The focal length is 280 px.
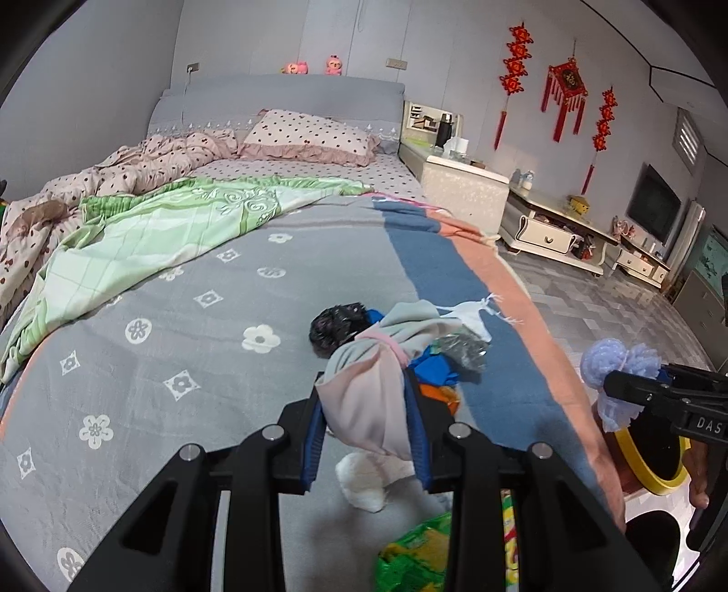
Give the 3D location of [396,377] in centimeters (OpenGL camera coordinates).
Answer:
(1.3, -2.6, -10.5)

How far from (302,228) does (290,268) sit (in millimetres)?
165

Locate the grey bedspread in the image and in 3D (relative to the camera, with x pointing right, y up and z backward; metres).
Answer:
(182, 328), at (-0.238, -0.023, -0.312)

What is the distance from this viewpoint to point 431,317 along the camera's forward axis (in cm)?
13.7

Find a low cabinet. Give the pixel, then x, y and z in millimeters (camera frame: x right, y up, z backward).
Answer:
[555,232], at (1528, 618, -1784)

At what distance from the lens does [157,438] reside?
0.644 feet

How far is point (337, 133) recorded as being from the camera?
1359 mm

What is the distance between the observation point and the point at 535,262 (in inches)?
74.71

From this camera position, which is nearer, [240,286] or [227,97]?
[240,286]

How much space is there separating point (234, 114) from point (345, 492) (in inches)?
84.62

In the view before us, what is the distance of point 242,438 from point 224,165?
138.9cm

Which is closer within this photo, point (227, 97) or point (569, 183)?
point (227, 97)

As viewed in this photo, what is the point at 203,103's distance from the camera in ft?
4.526

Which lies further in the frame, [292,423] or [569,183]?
[569,183]

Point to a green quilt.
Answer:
[159,228]

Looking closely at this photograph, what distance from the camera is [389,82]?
5.117 ft

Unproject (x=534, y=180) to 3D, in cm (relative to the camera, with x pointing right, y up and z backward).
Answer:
(166.0, 126.5, -214.0)

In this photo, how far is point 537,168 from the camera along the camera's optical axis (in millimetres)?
2054

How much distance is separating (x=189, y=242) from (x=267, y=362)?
0.335 meters

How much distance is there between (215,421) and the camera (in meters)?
0.230
